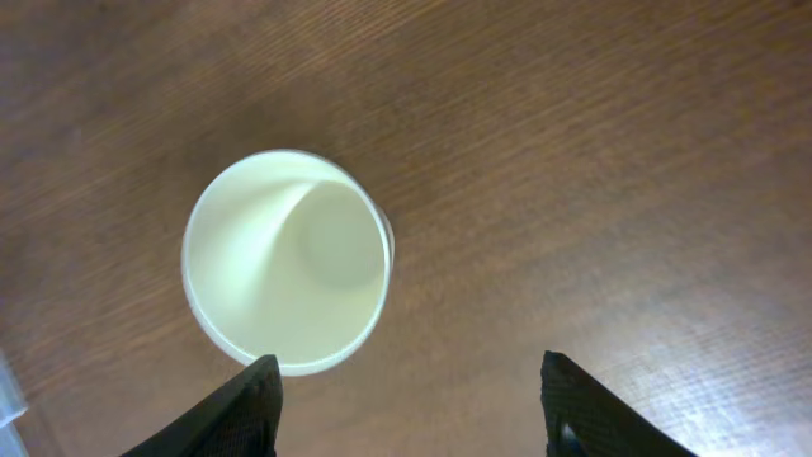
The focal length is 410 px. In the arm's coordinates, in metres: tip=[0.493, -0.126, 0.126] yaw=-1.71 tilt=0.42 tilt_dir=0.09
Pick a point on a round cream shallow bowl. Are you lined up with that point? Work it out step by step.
Round cream shallow bowl: at (288, 249)
Going straight down, the gripper lands at: (428, 286)
Gap right in the picture ≈ -0.074 m
Gap up in the picture ≈ 0.021 m
Picture right, in the arm's axes = (cos(yaw), sin(yaw)) = (cos(-1.71), sin(-1.71)) = (-0.139, -0.990)
Picture up, in the arm's axes = (-sin(yaw), cos(yaw)) = (0.990, -0.139)
Move = gap right × picture right + gap up × picture up = -0.074 × (-0.139, -0.990) + 0.021 × (0.990, -0.139) = (0.031, 0.070) m
Goal = tip + move = (0.493, -0.126) + (0.031, 0.070) = (0.524, -0.056) m
Distance to move = √(0.031² + 0.070²) = 0.077 m
Lined up (within 0.02 m)? 0.077 ≥ 0.02, so no
